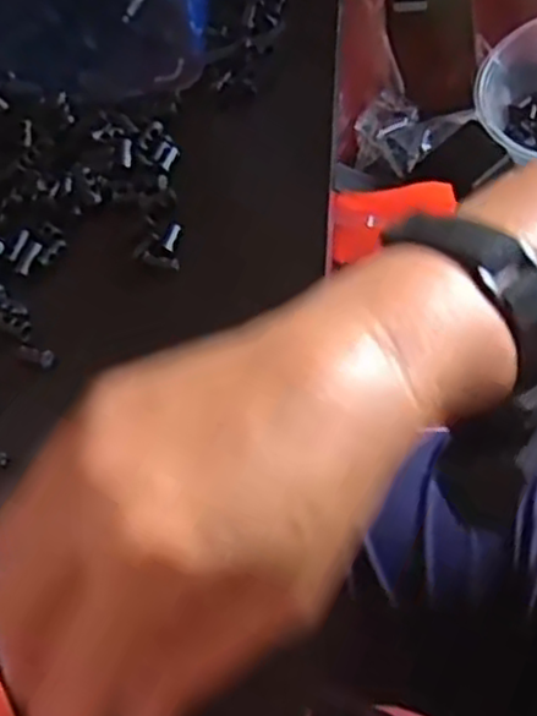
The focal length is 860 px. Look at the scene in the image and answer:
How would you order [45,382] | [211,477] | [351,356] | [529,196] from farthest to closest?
[45,382]
[529,196]
[351,356]
[211,477]

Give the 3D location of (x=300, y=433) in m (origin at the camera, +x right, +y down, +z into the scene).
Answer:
(0.009, 0.020, 0.234)

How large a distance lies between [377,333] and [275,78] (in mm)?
243

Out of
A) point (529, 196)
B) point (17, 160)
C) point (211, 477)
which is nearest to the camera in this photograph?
point (211, 477)

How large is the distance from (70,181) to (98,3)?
0.124 metres

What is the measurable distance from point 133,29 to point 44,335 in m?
0.195

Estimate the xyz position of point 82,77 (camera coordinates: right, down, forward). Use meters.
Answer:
(-0.101, -0.153, 0.469)

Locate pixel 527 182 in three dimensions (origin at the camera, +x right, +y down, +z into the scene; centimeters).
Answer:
(10.6, -7.1, 33.9)

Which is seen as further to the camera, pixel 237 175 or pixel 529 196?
pixel 237 175

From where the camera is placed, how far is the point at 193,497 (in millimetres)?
222

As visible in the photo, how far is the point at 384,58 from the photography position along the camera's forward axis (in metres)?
0.725

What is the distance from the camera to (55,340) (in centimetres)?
40.3

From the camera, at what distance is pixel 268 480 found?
8.99 inches

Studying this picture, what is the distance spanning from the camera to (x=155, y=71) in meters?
0.472

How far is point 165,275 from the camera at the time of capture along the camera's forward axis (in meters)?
0.407

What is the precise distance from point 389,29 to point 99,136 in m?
0.373

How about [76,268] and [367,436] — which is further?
[76,268]

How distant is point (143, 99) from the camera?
1.501 feet

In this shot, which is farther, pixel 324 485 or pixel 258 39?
pixel 258 39

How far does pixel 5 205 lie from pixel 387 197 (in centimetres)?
27.4

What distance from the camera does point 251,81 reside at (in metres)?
0.450

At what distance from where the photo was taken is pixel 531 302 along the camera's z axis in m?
0.278

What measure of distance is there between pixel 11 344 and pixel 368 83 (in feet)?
1.508
